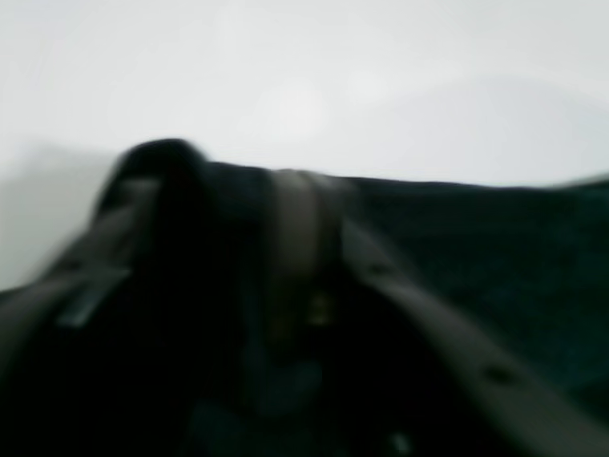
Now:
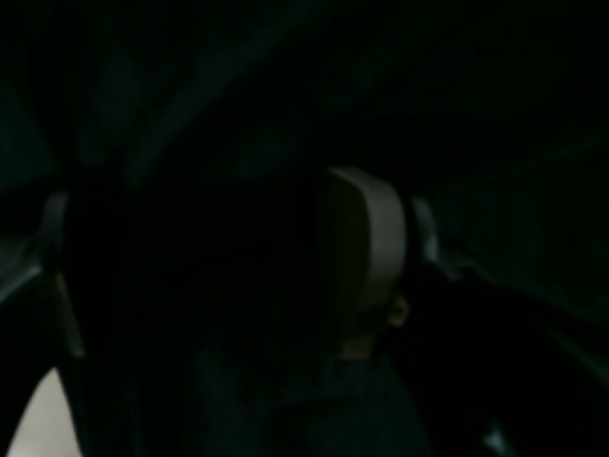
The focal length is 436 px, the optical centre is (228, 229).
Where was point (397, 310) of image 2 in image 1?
moved
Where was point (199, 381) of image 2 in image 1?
out of view
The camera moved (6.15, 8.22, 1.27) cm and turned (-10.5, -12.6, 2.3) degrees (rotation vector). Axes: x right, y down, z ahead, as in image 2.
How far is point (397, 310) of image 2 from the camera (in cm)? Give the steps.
Match in image 1: it moved, so can't triangulate
Depth ≈ 8.8 cm
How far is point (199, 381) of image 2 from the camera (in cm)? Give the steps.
Match in image 1: out of view, so can't triangulate
Depth ≈ 12.7 cm
